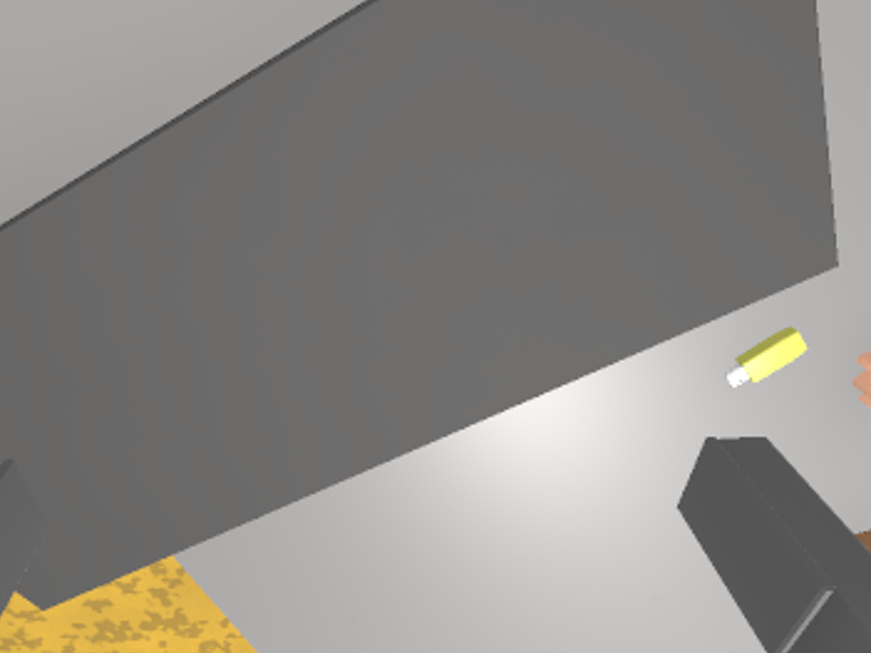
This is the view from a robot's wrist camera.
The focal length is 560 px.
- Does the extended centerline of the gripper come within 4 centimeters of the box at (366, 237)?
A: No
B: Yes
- B
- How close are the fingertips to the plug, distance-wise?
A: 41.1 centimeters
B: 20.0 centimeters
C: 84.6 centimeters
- B
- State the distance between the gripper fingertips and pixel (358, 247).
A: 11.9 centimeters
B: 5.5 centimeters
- B
